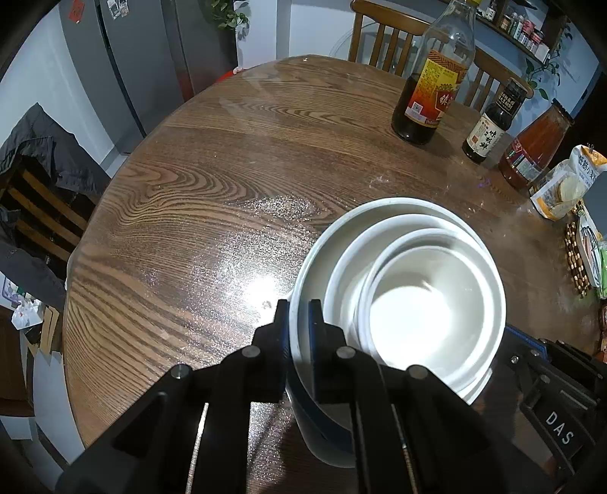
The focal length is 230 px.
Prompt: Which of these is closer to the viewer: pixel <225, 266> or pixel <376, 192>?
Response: pixel <225, 266>

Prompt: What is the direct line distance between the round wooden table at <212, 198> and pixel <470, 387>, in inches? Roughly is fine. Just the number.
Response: 10

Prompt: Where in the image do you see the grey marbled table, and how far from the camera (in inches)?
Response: Can't see any grey marbled table.

